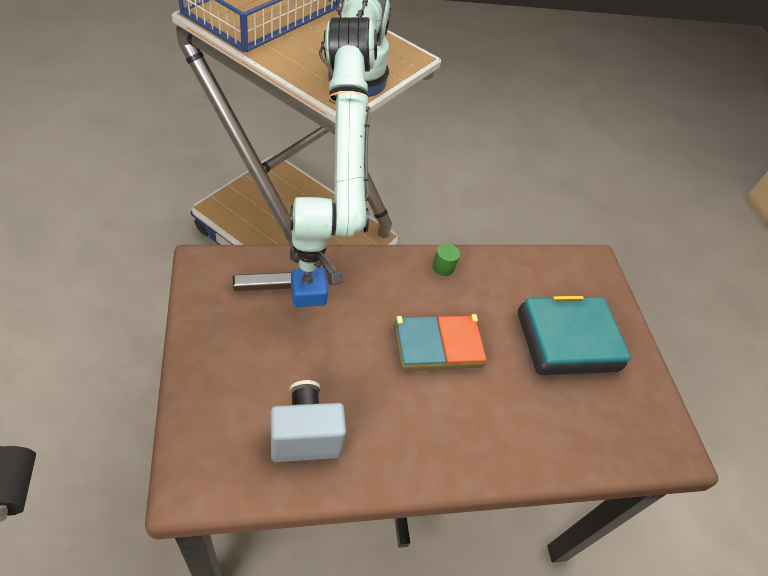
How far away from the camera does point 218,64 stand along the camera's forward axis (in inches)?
130.82

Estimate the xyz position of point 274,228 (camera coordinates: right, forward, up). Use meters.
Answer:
(-0.447, 2.453, 0.243)

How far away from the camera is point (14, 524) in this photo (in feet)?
5.838

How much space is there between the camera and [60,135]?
2.805m

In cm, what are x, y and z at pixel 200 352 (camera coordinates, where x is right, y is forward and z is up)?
(-40.2, 131.7, -14.1)

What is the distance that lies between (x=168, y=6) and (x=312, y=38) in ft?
7.446

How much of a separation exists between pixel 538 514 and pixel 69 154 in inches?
98.03

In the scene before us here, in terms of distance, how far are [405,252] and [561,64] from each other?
2.848 meters

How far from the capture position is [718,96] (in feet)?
12.770

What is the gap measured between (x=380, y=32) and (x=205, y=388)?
101.7 centimetres

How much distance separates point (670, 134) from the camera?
3.543 m

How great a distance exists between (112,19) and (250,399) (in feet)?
10.103

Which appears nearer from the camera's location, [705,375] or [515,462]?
[515,462]

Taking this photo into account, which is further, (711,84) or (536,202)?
(711,84)

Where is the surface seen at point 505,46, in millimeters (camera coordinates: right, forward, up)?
(786, 3891, 1563)

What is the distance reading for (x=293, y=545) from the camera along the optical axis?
6.086 feet

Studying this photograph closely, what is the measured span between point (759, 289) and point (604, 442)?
2025 millimetres

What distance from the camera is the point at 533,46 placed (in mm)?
3943

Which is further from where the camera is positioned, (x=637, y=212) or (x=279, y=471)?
(x=637, y=212)

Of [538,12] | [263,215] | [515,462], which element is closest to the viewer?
[515,462]

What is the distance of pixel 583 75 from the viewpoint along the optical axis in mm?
3810

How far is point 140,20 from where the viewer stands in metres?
3.475

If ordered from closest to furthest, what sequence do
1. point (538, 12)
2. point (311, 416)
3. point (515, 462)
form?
point (311, 416), point (515, 462), point (538, 12)
